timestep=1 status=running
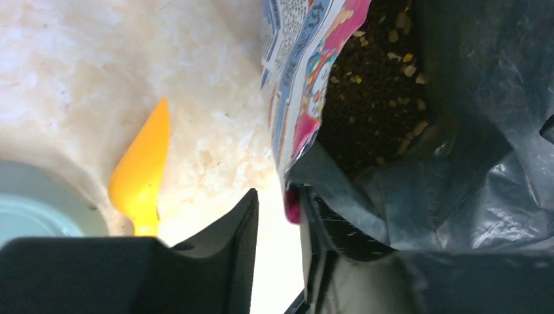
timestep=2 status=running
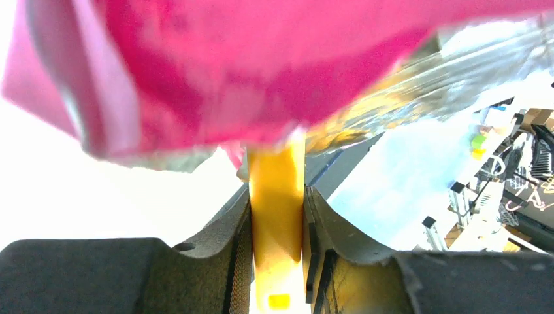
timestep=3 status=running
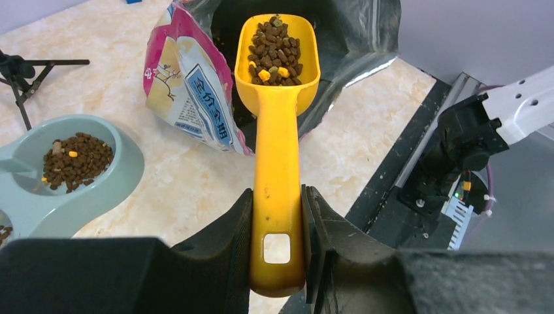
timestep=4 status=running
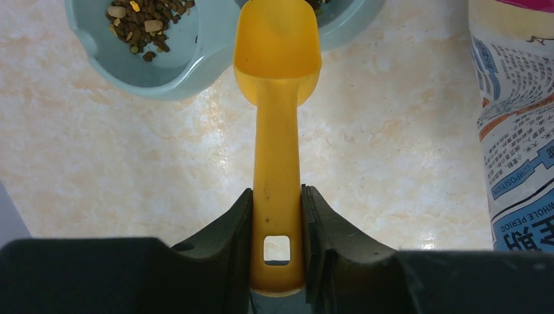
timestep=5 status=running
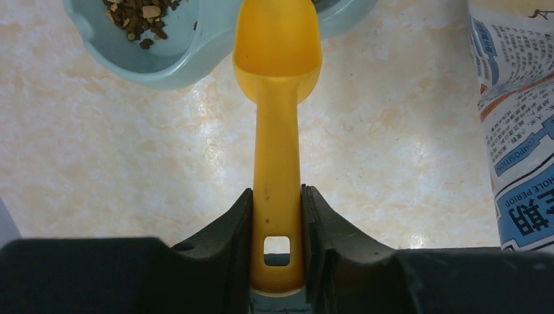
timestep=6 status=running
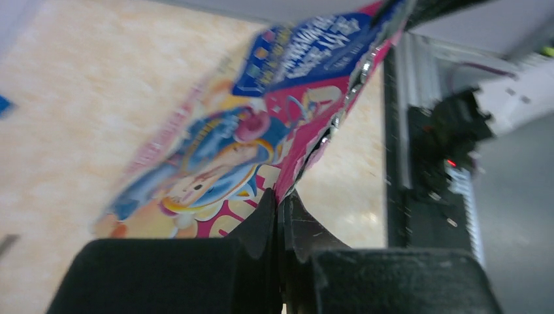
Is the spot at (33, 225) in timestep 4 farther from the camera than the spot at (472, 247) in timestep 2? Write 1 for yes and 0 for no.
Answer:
0
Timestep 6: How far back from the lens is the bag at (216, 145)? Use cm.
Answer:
24.4 cm
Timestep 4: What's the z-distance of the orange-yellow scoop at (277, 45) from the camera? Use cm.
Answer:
17.8 cm
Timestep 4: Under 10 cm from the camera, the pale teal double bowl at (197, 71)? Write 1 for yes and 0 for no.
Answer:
0
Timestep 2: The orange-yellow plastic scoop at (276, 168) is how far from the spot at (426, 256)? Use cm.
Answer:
7.9 cm
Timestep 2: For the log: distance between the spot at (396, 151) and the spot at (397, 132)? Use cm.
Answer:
4.3 cm
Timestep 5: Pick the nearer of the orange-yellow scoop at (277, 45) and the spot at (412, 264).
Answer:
the spot at (412, 264)
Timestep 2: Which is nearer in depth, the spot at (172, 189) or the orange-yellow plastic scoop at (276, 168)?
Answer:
the orange-yellow plastic scoop at (276, 168)
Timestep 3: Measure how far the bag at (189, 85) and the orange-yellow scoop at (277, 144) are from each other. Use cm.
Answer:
18.4 cm
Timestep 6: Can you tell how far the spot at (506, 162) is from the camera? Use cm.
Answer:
55.3 cm
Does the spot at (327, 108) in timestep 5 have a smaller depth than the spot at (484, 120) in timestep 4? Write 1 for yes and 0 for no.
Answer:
0
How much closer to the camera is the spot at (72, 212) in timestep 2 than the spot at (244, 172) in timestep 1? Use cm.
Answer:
9.7 cm
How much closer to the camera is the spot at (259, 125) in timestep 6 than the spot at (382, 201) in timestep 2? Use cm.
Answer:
36.4 cm
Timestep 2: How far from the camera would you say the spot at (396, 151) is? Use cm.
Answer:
53.7 cm
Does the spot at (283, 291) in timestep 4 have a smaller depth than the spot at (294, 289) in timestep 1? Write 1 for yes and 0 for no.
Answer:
1
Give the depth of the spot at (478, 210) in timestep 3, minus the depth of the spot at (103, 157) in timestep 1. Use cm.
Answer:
20.3 cm
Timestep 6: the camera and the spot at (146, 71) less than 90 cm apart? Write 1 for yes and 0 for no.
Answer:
1
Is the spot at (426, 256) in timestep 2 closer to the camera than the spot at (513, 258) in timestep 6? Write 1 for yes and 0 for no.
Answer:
1
